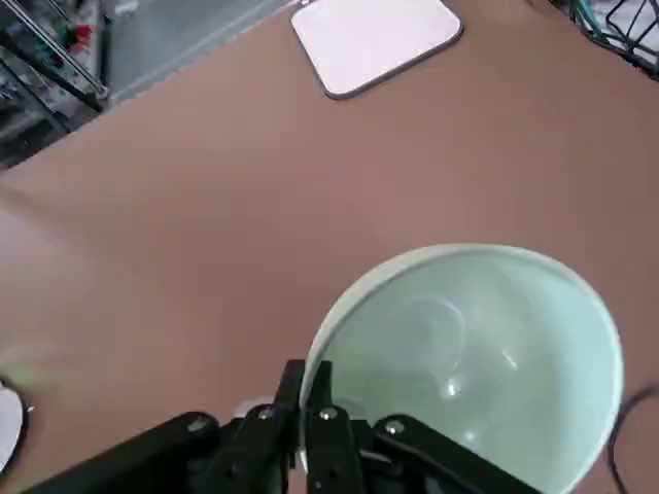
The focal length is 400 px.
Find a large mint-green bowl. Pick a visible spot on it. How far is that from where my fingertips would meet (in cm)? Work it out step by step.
Where the fingertips would meet: at (310, 382), depth ≈ 15.6 cm
Large mint-green bowl: at (486, 342), depth ≈ 17.7 cm
Forward = object depth - fingertip depth = 17.7 - 15.6 = 2.1 cm
Right of the fingertips ≈ 7.7 cm
Down from the fingertips ≈ -1.1 cm
Straight-line distance = √(forward² + right² + down²) = √(2.1² + 7.7² + (-1.1)²) = 8.1 cm
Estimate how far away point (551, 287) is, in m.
0.150
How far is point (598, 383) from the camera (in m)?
0.145
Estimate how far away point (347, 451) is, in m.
0.087
